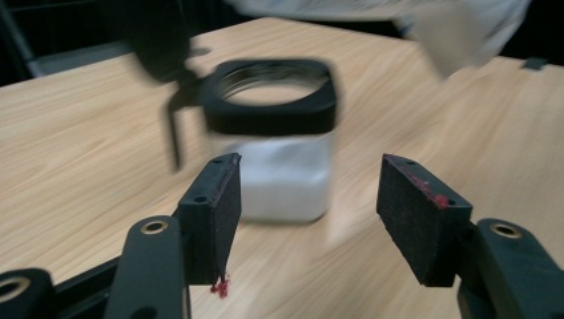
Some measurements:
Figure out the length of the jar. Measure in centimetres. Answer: 10.2
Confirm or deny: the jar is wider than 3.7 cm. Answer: yes
